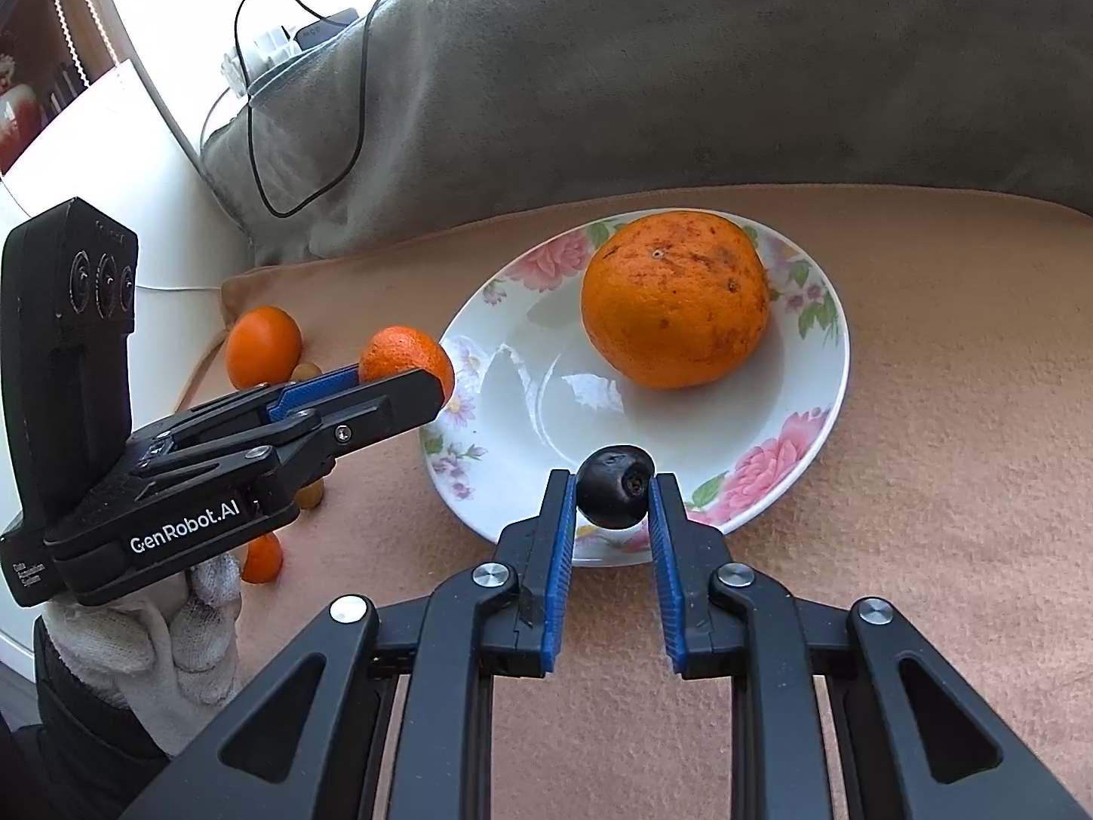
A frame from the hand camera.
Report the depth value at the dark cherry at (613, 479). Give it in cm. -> About 11.8cm from the camera.
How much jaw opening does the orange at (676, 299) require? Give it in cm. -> Looks like 7.1cm.
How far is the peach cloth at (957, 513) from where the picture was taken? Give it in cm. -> It's roughly 12.4cm from the lens.
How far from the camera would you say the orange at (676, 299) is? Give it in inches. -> Depth: 6.1in.
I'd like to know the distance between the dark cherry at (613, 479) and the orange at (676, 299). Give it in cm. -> It comes to 6.7cm.
